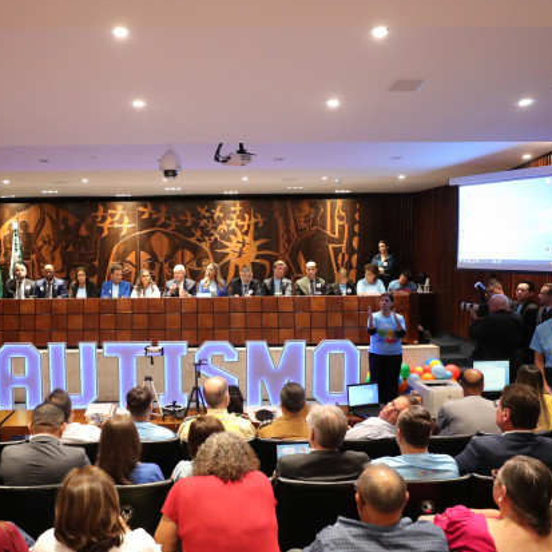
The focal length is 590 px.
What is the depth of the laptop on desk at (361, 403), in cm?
546.1
